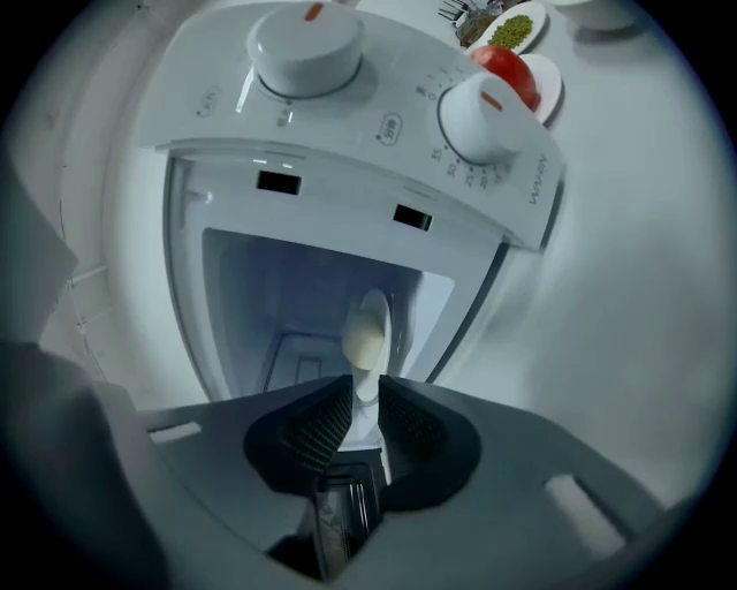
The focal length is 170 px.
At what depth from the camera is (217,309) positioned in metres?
0.113

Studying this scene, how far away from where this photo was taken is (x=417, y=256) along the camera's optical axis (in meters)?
0.110

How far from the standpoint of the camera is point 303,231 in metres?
0.092

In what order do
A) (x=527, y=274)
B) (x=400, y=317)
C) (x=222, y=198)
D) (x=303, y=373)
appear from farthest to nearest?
(x=303, y=373), (x=400, y=317), (x=527, y=274), (x=222, y=198)

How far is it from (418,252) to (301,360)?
375 millimetres

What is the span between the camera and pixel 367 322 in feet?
0.722

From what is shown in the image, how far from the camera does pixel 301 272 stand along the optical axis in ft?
1.170

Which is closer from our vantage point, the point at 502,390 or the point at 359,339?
the point at 502,390

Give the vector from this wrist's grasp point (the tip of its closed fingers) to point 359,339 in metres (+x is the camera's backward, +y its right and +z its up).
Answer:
(-0.107, -0.001, -0.007)

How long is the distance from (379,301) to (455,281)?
0.113m

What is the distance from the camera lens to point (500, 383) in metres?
0.113

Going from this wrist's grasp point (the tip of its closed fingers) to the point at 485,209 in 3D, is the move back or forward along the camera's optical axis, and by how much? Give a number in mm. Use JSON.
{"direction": "back", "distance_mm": 28}

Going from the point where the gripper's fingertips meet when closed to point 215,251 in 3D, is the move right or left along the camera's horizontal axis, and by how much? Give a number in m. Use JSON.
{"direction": "left", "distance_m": 0.099}

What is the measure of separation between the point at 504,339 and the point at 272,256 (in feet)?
1.164

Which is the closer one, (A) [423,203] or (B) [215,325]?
(A) [423,203]

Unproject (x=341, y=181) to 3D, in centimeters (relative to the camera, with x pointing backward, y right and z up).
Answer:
(-8.1, -1.3, 5.7)

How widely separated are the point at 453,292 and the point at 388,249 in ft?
0.215

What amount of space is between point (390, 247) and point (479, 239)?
0.225 feet

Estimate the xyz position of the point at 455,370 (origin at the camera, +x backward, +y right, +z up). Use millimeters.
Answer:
(-162, 93, -83)

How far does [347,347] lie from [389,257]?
157 mm

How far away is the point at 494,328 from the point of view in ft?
0.425

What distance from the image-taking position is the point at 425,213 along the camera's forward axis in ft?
0.320

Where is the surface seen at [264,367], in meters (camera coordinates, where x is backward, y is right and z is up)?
(-0.299, -0.201, -0.149)

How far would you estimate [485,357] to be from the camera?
13.2 centimetres

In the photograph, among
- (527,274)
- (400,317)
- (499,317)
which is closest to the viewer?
(527,274)

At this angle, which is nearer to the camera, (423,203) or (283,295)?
(423,203)

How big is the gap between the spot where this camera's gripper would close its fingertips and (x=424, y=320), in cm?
8.3
